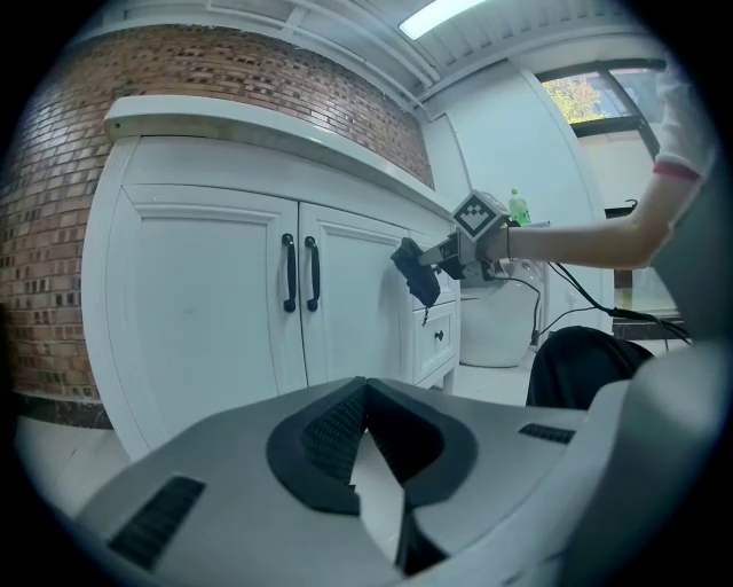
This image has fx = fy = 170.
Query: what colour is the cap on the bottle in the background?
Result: green
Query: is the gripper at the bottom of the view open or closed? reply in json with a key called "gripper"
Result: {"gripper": "closed"}
Query: Depth check: which is nearer the camera, the cabinet at pixel [205, 297] or pixel [426, 188]?
Result: the cabinet at pixel [205, 297]
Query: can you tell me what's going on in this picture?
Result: a gripper faces a white two-door cabinet against a brick wall, while a person on the right holds another gripper device near it.
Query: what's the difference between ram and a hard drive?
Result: ram holds data temporarily while the computer is running, whereas a hard drive keeps it even when the power is off.
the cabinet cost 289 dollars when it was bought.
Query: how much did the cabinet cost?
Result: 289 dollars
